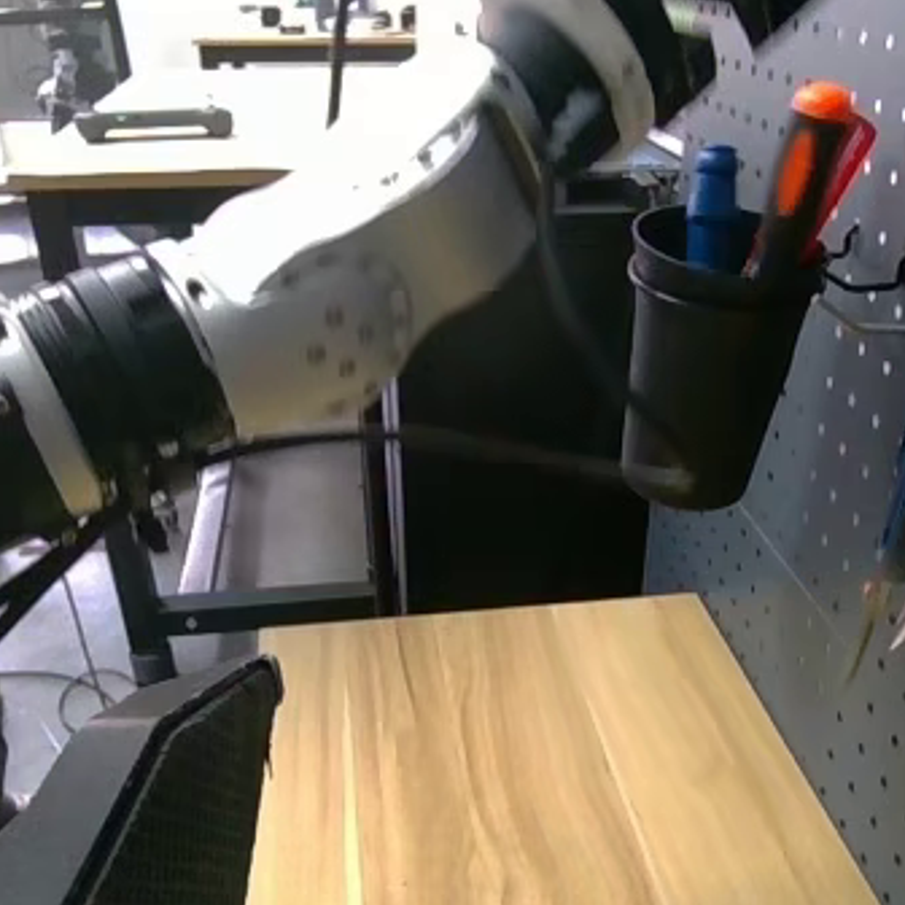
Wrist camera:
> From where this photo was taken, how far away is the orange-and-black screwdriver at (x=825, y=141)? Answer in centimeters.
Maybe 37.1 centimeters.
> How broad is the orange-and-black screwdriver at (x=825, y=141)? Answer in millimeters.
Approximately 26 millimeters.
